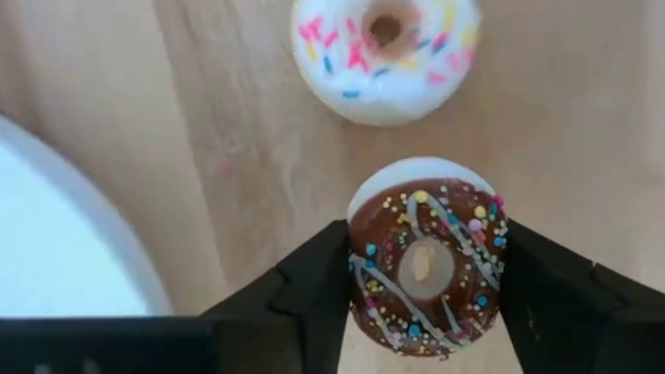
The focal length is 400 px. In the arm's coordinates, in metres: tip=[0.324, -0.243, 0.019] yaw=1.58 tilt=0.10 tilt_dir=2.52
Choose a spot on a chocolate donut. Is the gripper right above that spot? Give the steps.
Chocolate donut: at (427, 216)
Going straight down, the gripper lands at: (416, 227)
Offset right in the image ≈ -0.001 m
Offset up in the image ≈ 0.013 m
Image right, in the arm's axes = (cos(yaw), sin(yaw)) = (cos(1.58), sin(1.58)) = (-0.009, 1.000)
Image up, in the arm's axes = (-sin(yaw), cos(yaw)) = (-1.000, -0.009)
Move = offset right × image right + offset up × image up = -0.001 × (-0.009, 1.000) + 0.013 × (-1.000, -0.009) = (-0.013, -0.001) m
Goal = tip + move = (0.324, -0.243) + (-0.013, -0.001) = (0.311, -0.244) m
Length of the move = √((-0.013)² + (-0.001)²) = 0.013 m
Lined up (within 0.02 m)? 0.013 < 0.02, so yes
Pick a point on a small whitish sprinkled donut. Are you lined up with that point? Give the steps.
Small whitish sprinkled donut: at (385, 12)
Going straight down, the gripper lands at: (416, 227)
Offset right in the image ≈ -0.007 m
Offset up in the image ≈ 0.056 m
Image right, in the arm's axes = (cos(yaw), sin(yaw)) = (cos(1.58), sin(1.58)) = (-0.009, 1.000)
Image up, in the arm's axes = (-sin(yaw), cos(yaw)) = (-1.000, -0.009)
Move = offset right × image right + offset up × image up = -0.007 × (-0.009, 1.000) + 0.056 × (-1.000, -0.009) = (-0.056, -0.008) m
Goal = tip + move = (0.324, -0.243) + (-0.056, -0.008) = (0.268, -0.251) m
Length of the move = √((-0.056)² + (-0.008)²) = 0.057 m
Lined up (within 0.02 m)? 0.057 ≥ 0.02, so no
